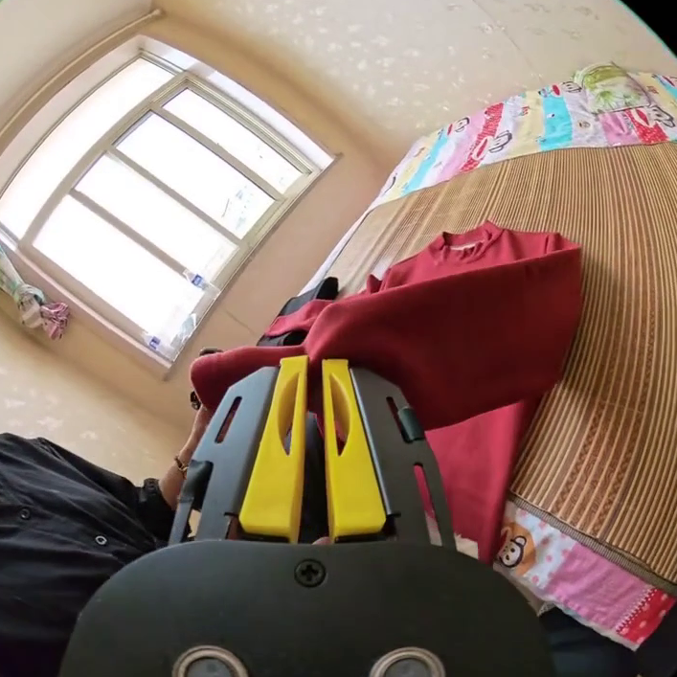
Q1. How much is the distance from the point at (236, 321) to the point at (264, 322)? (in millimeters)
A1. Estimated: 192 mm.

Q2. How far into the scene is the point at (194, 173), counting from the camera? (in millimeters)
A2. 1655 mm, roughly.

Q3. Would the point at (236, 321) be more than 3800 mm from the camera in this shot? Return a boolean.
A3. False

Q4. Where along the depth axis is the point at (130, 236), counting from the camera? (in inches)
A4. Somewhere near 58.3 in.

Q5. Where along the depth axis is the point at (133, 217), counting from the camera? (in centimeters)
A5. The point at (133, 217) sits about 148.9 cm away.

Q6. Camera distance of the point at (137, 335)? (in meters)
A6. About 1.539 m from the camera.

